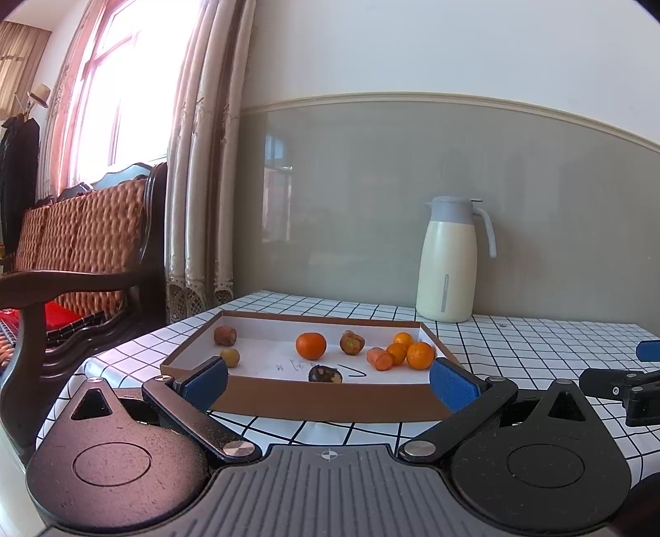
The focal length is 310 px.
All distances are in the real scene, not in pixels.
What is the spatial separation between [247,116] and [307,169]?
0.28m

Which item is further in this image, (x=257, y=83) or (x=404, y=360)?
(x=257, y=83)

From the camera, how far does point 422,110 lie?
2.232 feet

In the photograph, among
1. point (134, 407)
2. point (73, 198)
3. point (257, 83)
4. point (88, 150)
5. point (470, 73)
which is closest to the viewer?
point (134, 407)

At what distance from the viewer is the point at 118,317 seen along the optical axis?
0.74m

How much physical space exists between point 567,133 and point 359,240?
26.30 inches

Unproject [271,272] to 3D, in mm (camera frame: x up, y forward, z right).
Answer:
(37, 863, -166)

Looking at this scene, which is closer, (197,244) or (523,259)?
(523,259)

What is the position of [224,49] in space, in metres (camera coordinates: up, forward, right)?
(0.707, 0.687, -0.316)

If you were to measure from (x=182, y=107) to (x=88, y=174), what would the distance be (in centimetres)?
108.5

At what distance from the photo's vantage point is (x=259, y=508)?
4.3cm

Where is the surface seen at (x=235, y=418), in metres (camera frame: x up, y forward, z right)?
(-0.132, 0.278, -0.094)

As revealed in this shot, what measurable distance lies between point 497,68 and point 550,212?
42.2cm

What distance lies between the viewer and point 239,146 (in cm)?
83.9

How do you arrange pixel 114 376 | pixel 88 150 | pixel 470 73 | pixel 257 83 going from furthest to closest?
1. pixel 88 150
2. pixel 257 83
3. pixel 470 73
4. pixel 114 376

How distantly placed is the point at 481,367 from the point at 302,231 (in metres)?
0.57

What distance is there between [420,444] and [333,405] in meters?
0.23

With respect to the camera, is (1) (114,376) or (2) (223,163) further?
(2) (223,163)

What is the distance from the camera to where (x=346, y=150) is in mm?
755

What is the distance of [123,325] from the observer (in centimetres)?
74.5

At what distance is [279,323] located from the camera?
1.573 ft

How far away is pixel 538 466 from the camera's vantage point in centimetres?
4.6

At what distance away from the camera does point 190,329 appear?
50.7 cm
